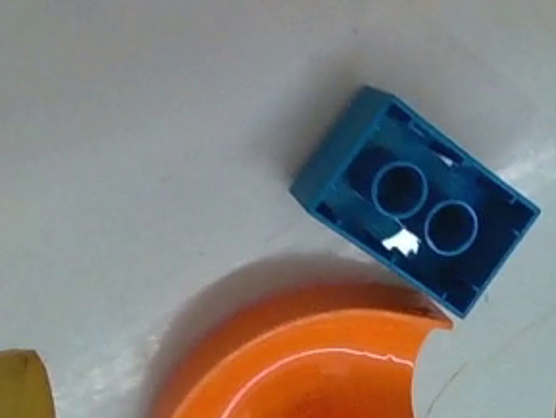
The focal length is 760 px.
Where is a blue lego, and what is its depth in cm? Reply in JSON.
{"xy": [387, 180], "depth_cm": 17.3}
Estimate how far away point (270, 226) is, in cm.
18.6
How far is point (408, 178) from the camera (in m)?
0.172
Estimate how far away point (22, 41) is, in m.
0.168
